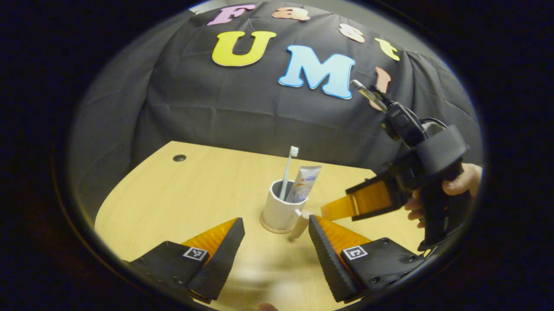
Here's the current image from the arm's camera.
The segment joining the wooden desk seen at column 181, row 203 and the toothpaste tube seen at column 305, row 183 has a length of 308 mm.
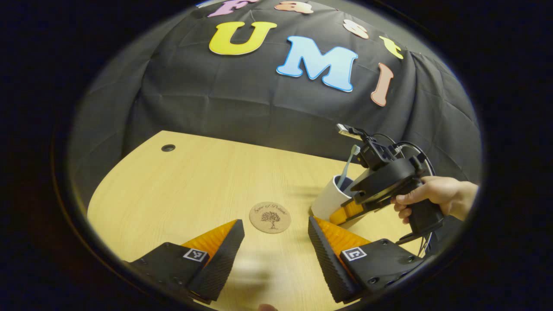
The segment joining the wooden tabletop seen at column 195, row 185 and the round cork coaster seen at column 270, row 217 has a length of 209 mm.
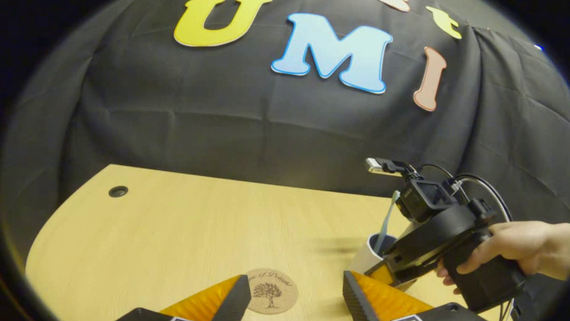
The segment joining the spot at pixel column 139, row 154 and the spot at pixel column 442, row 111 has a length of 1355 mm.
